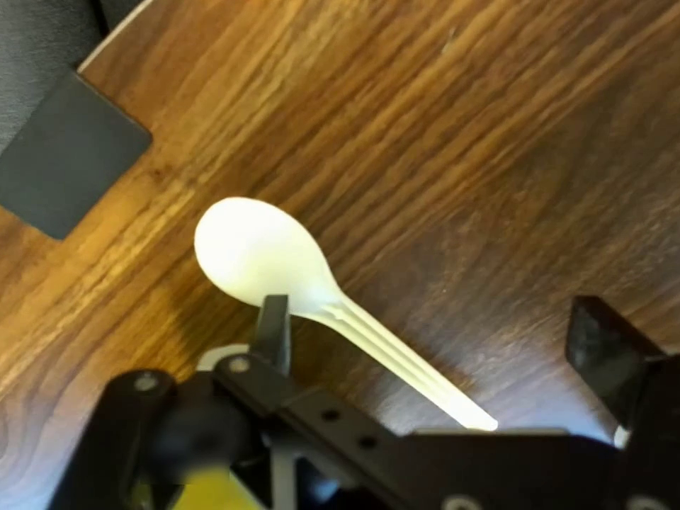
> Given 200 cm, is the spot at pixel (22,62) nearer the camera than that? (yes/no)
Yes
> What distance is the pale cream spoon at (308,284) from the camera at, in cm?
18 cm
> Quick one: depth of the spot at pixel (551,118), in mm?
157 mm
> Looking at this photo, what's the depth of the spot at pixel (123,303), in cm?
18 cm
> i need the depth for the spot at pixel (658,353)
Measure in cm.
13 cm
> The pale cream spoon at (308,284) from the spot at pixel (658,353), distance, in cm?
10 cm
